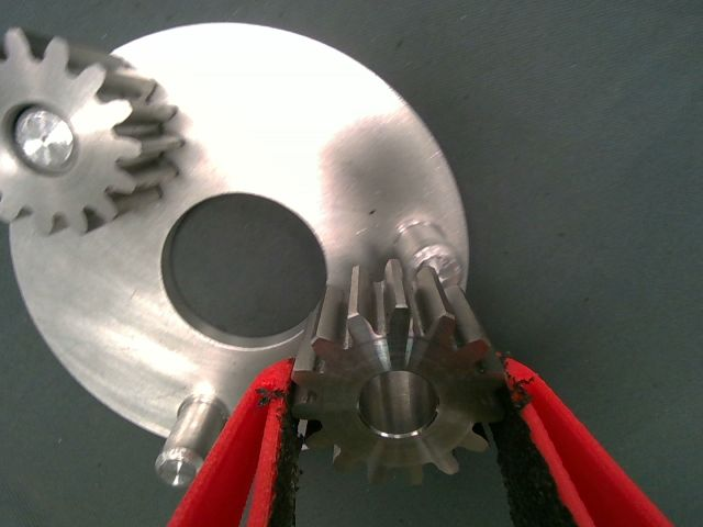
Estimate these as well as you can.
Operator: Estimate depth: pixel (591, 382). [mm]
Robot: 155
Operator: distance from camera to the disc at (276, 132)? [mm]
Robot: 115
Operator: Need depth of pixel (104, 104) from the camera. [mm]
Robot: 86
Operator: Q: distance between pixel (378, 392) and pixel (591, 382)? [mm]
Robot: 109
Operator: What's the distance from my viewpoint to pixel (444, 283)? [mm]
Robot: 109
Operator: Determine the distance from the disc at (276, 132) to pixel (266, 412). [mm]
Robot: 74
Operator: Camera-wise, pixel (180, 365) or pixel (92, 492), which is closer?
Robot: pixel (180, 365)
